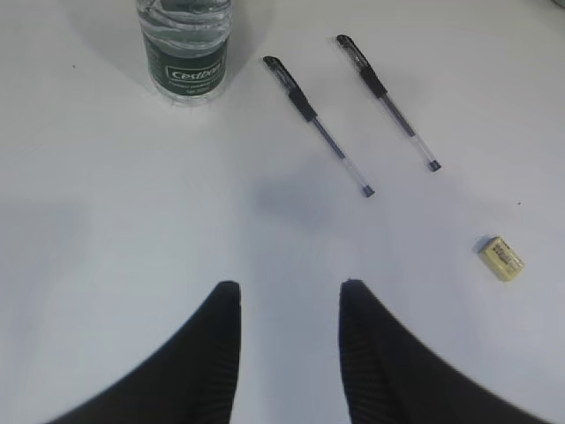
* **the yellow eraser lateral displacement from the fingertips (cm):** right 18.2
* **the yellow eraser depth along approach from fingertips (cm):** 22.6
